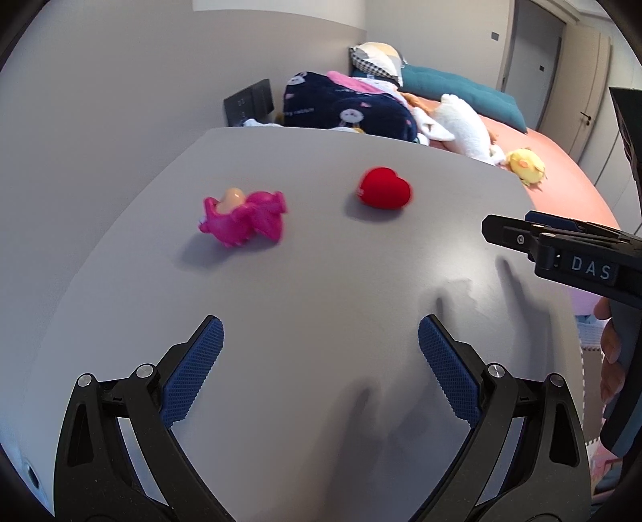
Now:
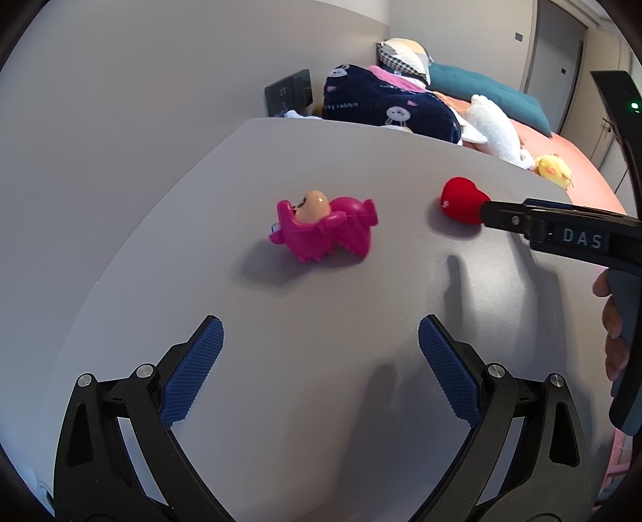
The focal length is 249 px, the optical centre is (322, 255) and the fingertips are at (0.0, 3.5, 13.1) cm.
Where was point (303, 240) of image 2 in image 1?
[226, 229]
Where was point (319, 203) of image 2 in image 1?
[235, 198]
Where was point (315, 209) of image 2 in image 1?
[230, 202]
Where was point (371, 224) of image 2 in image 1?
[280, 212]
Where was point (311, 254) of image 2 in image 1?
[232, 240]
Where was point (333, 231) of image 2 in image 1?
[245, 220]
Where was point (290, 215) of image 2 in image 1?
[211, 208]
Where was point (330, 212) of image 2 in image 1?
[242, 204]
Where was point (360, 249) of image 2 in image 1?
[272, 235]
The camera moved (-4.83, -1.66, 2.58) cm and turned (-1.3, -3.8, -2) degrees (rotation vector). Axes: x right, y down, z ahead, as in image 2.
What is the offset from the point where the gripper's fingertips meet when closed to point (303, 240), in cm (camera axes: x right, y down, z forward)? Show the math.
In image 1: (226, 229)
Lens distortion: too large to triangulate
Estimated depth ≈ 14.3 cm
Right of the camera = (x − centre x) × depth / focal length = (303 − 322) × 14.3 / 249 = -1.1 cm
Down from the camera = (y − centre y) × depth / focal length = (240 − 255) × 14.3 / 249 = -0.9 cm
From the fingertips = (right, down, depth) − fingertips = (-1.1, -0.9, 14.3) − (0.0, 3.5, 13.1) = (-1.1, -4.4, 1.2) cm
Between the fingers? no
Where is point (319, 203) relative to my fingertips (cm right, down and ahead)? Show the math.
In image 1: (235, 198)
Lens distortion: too large to triangulate
Estimated depth ≈ 14.4 cm
Right of the camera = (x − centre x) × depth / focal length = (319 − 322) × 14.4 / 249 = -0.2 cm
Down from the camera = (y − centre y) × depth / focal length = (203 − 255) × 14.4 / 249 = -3.0 cm
From the fingertips = (right, down, depth) − fingertips = (-0.2, -3.0, 14.4) − (0.0, 3.5, 13.1) = (-0.2, -6.5, 1.3) cm
Between the fingers? no
